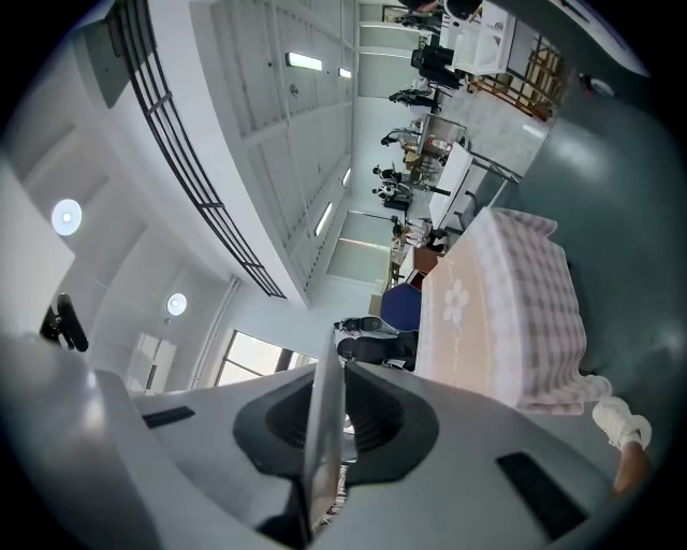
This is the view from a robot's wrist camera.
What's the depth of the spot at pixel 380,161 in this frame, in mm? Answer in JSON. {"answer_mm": 4721}
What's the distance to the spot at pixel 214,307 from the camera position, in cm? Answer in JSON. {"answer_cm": 383.4}
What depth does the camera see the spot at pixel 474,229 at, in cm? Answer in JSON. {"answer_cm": 50.0}
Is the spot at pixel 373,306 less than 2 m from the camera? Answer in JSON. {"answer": false}
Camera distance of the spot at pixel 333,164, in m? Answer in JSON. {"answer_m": 4.279}
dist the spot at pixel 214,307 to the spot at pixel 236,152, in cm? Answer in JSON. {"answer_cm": 431.1}
